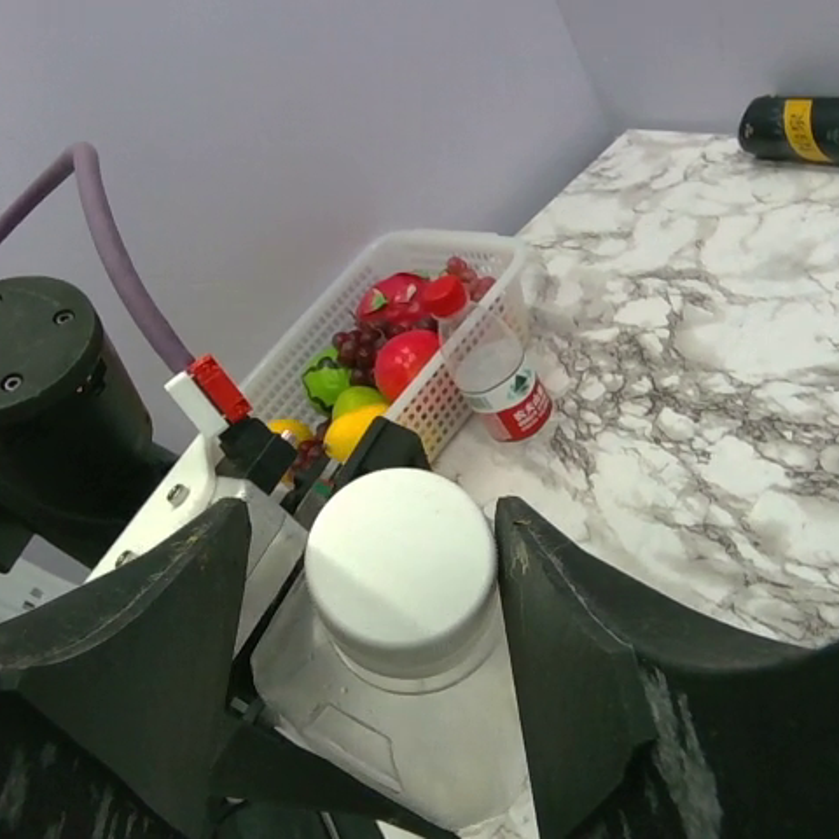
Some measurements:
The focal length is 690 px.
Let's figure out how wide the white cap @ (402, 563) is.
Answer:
3.7cm
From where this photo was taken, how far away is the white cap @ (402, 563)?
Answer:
13.5cm
